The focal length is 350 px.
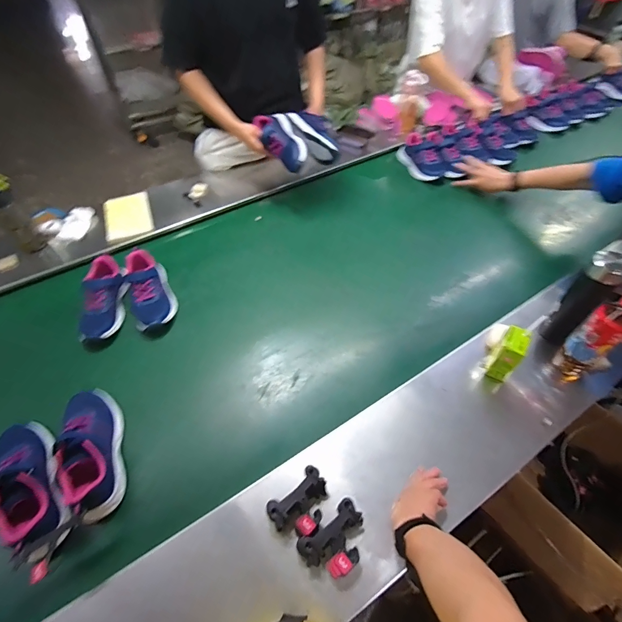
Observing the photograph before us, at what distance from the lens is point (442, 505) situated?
1.887ft

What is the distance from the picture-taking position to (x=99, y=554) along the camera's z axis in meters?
0.60

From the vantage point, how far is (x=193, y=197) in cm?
115.2

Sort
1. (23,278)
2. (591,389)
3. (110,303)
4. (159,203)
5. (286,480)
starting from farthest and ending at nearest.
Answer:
(159,203) > (23,278) > (110,303) > (591,389) > (286,480)

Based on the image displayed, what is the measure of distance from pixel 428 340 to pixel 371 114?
97.8 cm

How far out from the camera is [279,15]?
1.02 metres

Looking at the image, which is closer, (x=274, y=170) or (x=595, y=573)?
(x=595, y=573)

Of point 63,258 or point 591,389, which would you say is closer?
point 591,389

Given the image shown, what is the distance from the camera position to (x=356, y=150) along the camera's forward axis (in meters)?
1.35

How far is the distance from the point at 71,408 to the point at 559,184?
137.4 centimetres

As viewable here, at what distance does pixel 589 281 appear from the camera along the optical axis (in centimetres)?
69.8

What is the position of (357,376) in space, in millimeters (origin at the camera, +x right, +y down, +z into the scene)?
(105, 146, 789)

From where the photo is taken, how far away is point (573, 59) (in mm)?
1805

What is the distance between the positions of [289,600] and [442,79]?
5.688 feet

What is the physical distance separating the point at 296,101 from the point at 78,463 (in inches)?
50.45

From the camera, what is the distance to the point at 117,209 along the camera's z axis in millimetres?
1084

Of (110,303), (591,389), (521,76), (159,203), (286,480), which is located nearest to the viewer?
(286,480)

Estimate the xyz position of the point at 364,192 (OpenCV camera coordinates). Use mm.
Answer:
(184, -411, 1221)

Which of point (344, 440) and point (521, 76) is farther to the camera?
point (521, 76)

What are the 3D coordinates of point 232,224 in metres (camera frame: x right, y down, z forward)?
(-0.250, -0.275, 1.116)

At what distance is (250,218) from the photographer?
112.7 centimetres

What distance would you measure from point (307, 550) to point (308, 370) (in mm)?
341

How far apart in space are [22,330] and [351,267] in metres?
0.97
